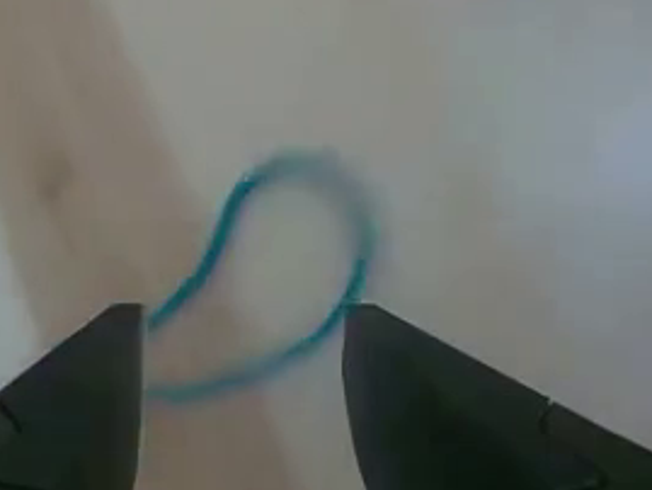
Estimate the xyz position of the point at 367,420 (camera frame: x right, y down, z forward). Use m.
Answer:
(0.004, 0.021, 0.100)

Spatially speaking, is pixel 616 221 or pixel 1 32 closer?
pixel 616 221

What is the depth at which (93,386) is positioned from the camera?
0.08m

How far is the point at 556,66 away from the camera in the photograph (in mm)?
148

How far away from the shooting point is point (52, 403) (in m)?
0.07

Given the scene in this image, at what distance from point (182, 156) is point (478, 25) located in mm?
60

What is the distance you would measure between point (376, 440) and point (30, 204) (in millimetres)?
95

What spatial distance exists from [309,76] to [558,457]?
0.10 meters

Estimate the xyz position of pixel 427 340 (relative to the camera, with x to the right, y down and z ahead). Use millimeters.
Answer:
(11, 11, 97)

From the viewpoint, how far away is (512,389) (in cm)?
8.5

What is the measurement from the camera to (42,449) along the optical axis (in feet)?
0.21

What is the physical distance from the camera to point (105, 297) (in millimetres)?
153

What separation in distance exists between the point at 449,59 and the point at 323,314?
0.05m

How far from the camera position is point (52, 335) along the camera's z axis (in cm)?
15.3

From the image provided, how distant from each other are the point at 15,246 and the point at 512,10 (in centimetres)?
10.7

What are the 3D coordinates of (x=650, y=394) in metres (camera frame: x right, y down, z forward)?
(0.051, 0.024, 0.140)

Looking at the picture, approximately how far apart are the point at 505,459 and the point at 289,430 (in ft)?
0.26

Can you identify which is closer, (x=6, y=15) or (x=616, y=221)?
(x=616, y=221)

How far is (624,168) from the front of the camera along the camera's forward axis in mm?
144

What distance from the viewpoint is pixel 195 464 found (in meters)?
0.15
